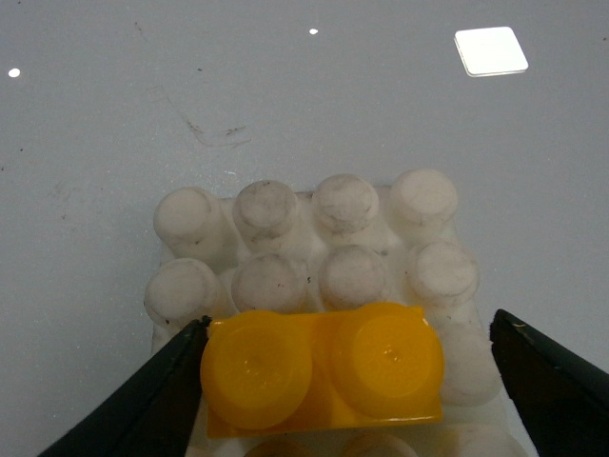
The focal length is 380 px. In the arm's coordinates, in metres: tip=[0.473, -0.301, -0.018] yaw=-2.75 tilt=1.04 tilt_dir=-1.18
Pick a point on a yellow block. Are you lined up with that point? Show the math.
Yellow block: at (324, 366)
Where the gripper would land, going straight down: (337, 314)
Gap right in the image ≈ -0.005 m
Gap up in the image ≈ -0.014 m
Image right, in the arm's axes = (cos(yaw), sin(yaw)) = (cos(-2.75), sin(-2.75)) = (-0.924, -0.382)
Image up, in the arm's axes = (-sin(yaw), cos(yaw)) = (0.382, -0.924)
Move = gap right × image right + gap up × image up = -0.005 × (-0.924, -0.382) + (-0.014) × (0.382, -0.924) = (-0.001, 0.015) m
New position = tip + move = (0.473, -0.301) + (-0.001, 0.015) = (0.472, -0.286) m
Length of the move = √((-0.001)² + 0.015²) = 0.015 m
Lined up (within 0.02 m)? 0.015 < 0.02, so yes
